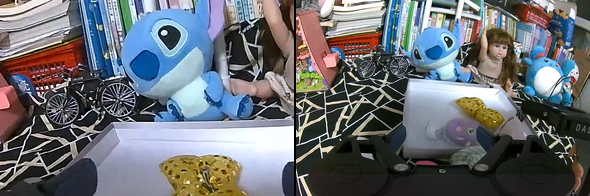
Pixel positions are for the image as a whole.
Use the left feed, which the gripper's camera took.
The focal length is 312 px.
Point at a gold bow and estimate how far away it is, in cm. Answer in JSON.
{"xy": [205, 191], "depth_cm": 26.1}
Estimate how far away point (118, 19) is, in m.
0.548
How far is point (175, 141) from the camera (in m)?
0.423
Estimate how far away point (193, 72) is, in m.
0.431
